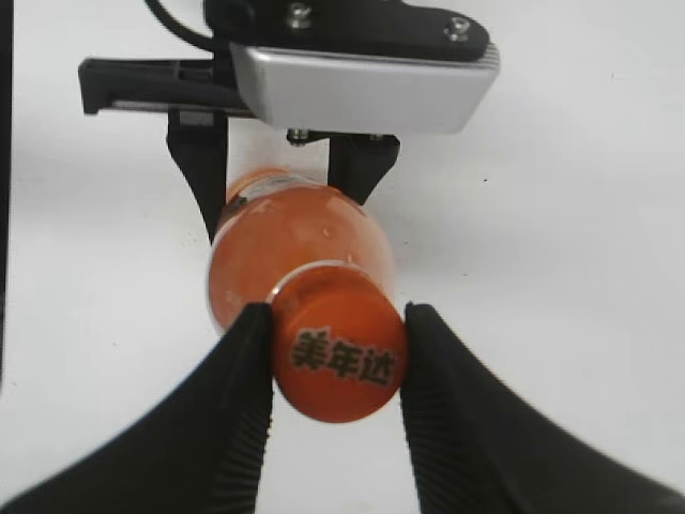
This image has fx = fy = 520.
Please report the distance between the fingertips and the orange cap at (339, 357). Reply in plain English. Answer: Looks like 1.7 centimeters.
